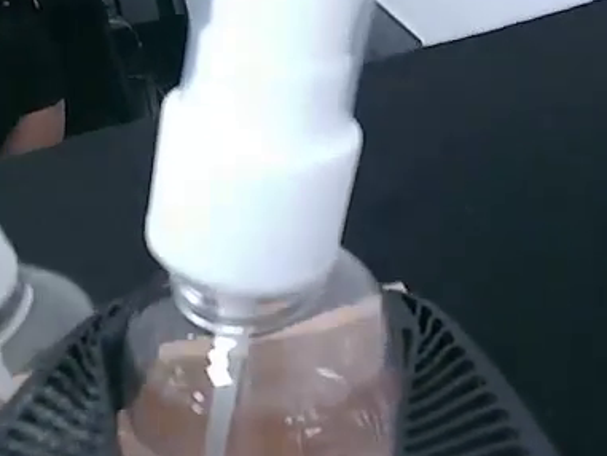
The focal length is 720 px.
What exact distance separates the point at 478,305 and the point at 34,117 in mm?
748

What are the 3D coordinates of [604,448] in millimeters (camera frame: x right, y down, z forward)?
(75, 55, 183)

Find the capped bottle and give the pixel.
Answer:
(257,413)

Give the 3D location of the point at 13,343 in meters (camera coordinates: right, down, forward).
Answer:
(-0.045, 0.018, 0.114)

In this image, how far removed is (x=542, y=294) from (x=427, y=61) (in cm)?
13.6

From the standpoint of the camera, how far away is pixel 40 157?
29.7 cm

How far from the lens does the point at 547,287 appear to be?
220 millimetres

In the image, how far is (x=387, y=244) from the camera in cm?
24.3

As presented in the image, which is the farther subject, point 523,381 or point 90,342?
point 523,381

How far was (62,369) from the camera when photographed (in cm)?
10.5

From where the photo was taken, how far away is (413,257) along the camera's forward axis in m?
0.24

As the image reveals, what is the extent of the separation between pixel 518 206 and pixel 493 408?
159 millimetres

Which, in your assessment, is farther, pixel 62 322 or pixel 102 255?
pixel 102 255

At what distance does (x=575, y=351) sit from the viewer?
8.00 inches

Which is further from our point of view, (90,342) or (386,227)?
(386,227)

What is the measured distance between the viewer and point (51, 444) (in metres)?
0.09

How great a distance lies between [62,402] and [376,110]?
21.9 centimetres

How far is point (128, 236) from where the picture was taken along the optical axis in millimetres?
262
